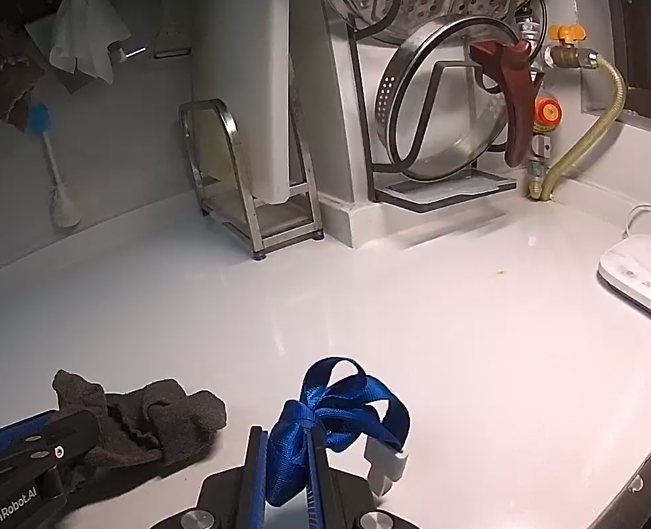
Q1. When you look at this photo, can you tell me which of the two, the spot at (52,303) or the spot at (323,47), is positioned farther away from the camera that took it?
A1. spot at (52,303)

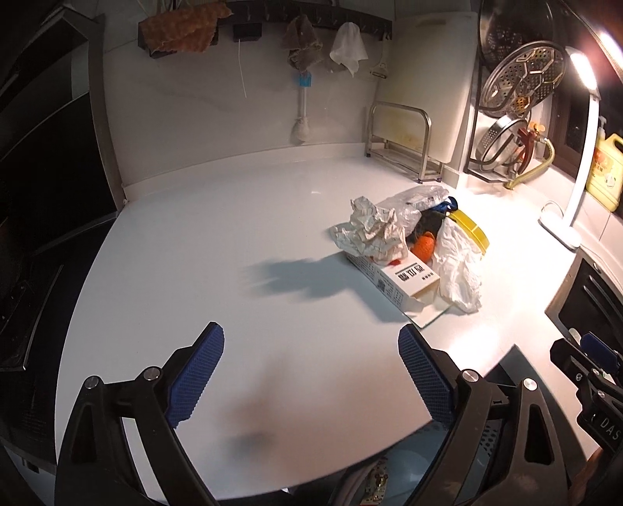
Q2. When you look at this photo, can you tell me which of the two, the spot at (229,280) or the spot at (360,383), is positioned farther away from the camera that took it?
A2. spot at (229,280)

